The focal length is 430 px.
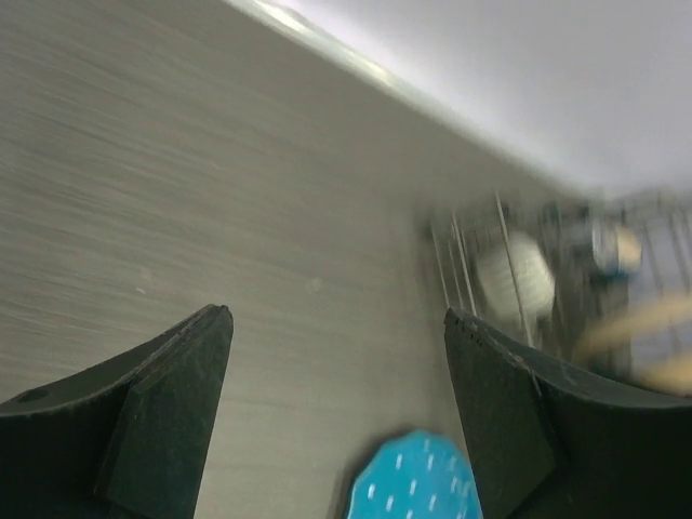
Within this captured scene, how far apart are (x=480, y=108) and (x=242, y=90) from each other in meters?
0.403

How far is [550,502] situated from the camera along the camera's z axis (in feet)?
0.256

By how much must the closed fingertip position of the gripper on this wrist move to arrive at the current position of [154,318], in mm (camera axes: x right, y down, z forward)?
(-191, 39, 277)

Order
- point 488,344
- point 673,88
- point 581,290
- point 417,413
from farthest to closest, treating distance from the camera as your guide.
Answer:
point 581,290 → point 673,88 → point 417,413 → point 488,344

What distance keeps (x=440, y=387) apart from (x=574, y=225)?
1.081ft

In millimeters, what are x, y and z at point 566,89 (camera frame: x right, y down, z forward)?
(335, -265, 644)

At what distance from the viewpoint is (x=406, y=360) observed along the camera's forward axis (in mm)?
563

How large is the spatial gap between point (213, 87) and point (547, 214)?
0.540 m

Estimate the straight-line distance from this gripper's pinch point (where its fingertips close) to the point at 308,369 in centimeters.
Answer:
36.4

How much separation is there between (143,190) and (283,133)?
0.621ft

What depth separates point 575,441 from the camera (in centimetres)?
6.8

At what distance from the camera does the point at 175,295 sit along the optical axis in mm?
440

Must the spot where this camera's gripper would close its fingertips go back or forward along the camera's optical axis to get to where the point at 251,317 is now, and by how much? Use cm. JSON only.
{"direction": "forward", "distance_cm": 32.5}

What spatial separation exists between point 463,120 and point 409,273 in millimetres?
313

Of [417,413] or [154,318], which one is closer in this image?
[154,318]

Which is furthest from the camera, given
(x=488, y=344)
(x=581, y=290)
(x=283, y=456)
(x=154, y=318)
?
(x=581, y=290)

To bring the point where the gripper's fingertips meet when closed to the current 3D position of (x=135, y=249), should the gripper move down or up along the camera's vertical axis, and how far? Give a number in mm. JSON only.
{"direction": "up", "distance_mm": 31}

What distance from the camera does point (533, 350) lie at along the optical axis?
0.100 m

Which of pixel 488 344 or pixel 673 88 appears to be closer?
pixel 488 344

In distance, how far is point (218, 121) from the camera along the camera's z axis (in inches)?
19.90

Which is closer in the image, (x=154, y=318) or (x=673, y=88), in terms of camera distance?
(x=154, y=318)

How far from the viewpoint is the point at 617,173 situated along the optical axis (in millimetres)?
810

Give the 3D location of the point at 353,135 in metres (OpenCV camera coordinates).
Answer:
(0.008, -0.178, 0.598)

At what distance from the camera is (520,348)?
0.103 m

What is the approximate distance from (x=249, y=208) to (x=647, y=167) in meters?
0.737

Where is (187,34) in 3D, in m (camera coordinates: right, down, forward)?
(-0.193, -0.276, 0.509)

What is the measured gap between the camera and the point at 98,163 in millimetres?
431
